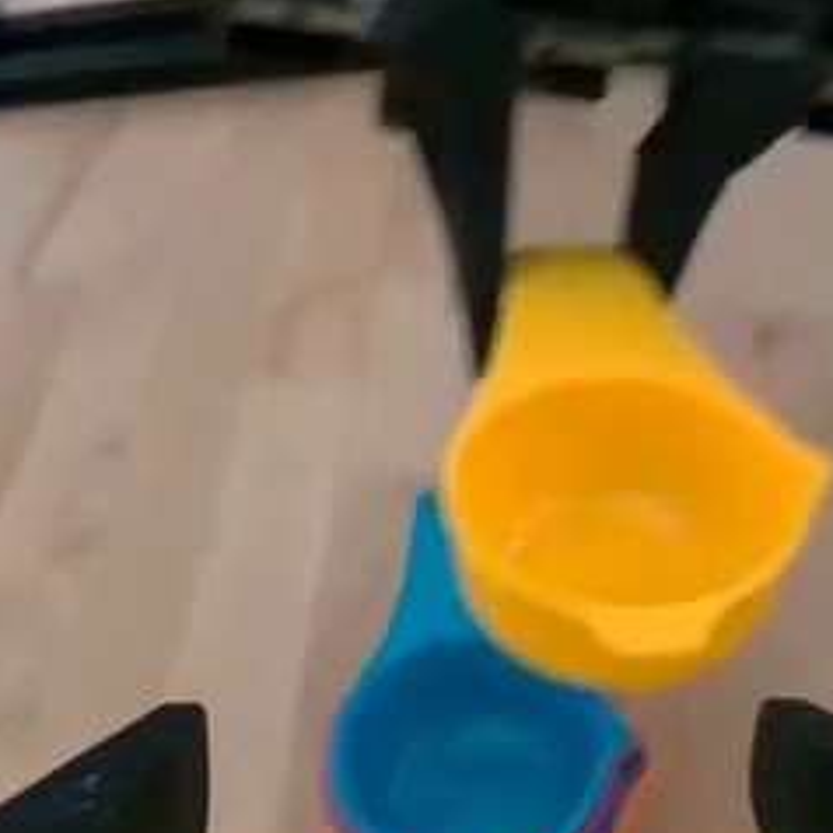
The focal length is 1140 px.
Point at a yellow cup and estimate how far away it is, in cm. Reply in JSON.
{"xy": [635, 488], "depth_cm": 22.9}
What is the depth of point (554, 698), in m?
0.310
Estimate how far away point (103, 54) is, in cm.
63.6
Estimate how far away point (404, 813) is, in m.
0.317
